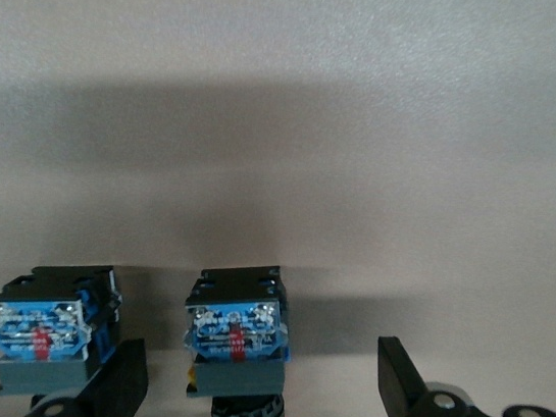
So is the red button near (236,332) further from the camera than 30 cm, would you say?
no
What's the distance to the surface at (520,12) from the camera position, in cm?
13.1
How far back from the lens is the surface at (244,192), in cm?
15.5
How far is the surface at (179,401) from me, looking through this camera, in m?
0.188
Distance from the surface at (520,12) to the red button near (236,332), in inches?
5.9
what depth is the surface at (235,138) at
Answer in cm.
14.9
